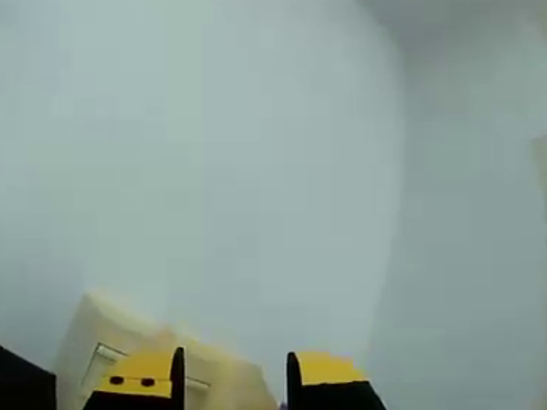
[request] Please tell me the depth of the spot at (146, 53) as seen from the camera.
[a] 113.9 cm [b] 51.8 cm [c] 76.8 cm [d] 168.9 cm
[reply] [b] 51.8 cm
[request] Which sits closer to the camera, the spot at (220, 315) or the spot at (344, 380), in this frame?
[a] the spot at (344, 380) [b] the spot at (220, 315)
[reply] [a] the spot at (344, 380)
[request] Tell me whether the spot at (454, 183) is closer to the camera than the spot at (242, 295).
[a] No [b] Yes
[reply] [a] No
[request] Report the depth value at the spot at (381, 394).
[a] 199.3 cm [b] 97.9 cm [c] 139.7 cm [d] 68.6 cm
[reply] [d] 68.6 cm
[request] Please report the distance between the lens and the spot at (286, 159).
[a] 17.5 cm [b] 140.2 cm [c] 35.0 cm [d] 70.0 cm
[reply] [d] 70.0 cm
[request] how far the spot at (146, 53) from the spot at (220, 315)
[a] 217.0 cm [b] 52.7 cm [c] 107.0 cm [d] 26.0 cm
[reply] [b] 52.7 cm
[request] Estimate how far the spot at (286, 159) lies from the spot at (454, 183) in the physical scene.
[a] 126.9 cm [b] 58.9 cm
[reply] [b] 58.9 cm
